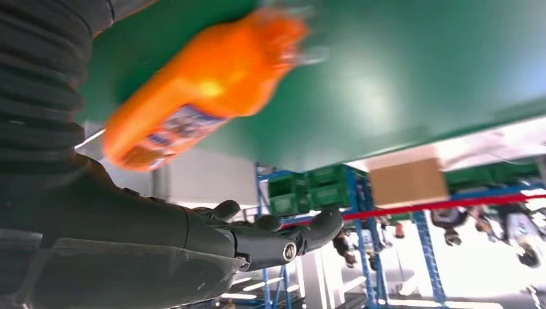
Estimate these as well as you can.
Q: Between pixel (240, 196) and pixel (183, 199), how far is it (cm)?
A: Best guess: 38.0 centimeters.
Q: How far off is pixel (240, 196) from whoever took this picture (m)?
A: Approximately 1.563 meters.
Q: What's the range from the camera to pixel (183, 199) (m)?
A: Around 1.257 meters.
